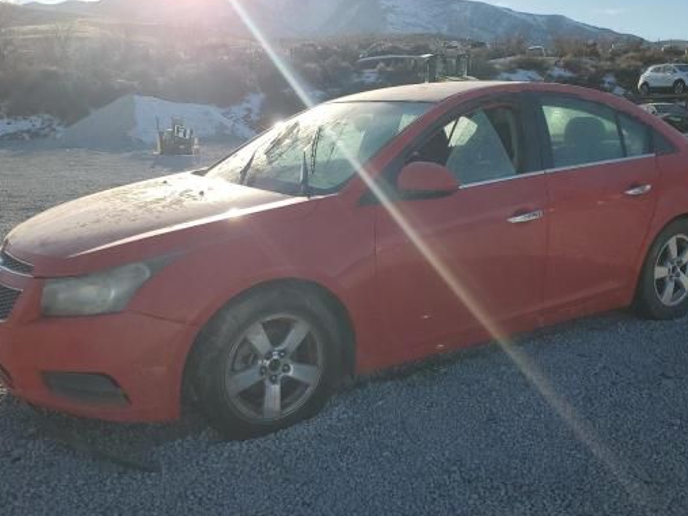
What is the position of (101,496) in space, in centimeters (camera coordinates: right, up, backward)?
(-98, -97, -286)

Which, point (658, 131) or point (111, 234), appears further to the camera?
point (658, 131)

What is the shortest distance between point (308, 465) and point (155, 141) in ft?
69.8

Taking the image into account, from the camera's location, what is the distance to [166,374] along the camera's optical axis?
301cm

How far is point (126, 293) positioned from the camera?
296cm

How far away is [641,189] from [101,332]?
3275 mm

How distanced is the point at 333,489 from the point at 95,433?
123cm

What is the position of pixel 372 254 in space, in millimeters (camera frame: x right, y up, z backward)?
(139, 16, -3399)

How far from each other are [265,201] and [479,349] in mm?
1717

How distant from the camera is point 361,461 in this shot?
3096 millimetres

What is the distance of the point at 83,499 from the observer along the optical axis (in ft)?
9.33

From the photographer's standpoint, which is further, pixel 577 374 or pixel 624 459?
pixel 577 374

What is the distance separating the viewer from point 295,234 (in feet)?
10.7

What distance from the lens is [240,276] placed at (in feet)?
10.1

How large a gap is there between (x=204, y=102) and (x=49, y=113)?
6.03 m

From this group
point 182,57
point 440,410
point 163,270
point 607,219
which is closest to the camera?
point 163,270

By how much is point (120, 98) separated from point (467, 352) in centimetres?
2524

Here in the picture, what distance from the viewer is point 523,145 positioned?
4.00 metres

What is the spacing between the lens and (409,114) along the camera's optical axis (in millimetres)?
3842

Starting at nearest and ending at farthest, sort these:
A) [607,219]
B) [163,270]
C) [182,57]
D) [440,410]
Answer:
1. [163,270]
2. [440,410]
3. [607,219]
4. [182,57]

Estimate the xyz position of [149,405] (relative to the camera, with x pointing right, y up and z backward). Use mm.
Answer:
(-835, -634, -3034)

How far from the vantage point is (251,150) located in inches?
177

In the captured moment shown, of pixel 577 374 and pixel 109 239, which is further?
pixel 577 374
